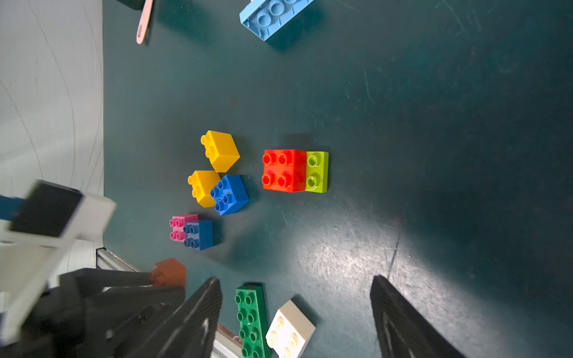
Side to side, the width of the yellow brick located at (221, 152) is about 0.03 meters.
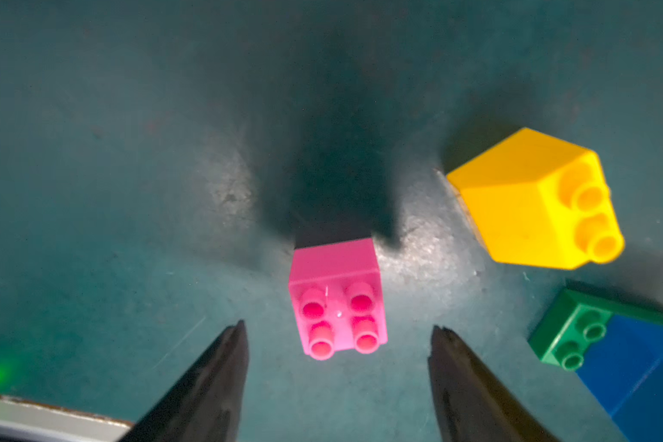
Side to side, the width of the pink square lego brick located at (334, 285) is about 0.03 meters.
